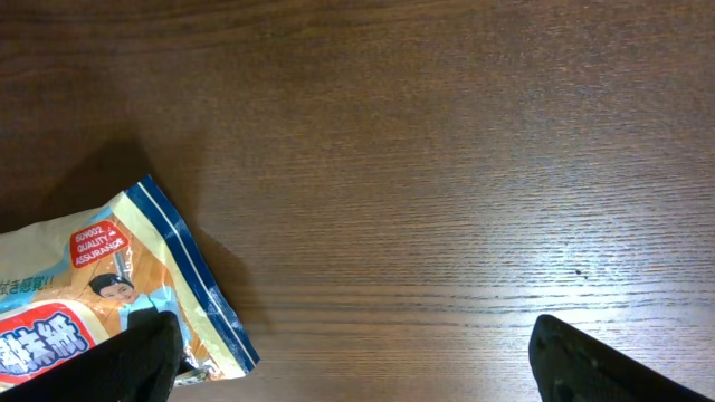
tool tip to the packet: 0.16 meters
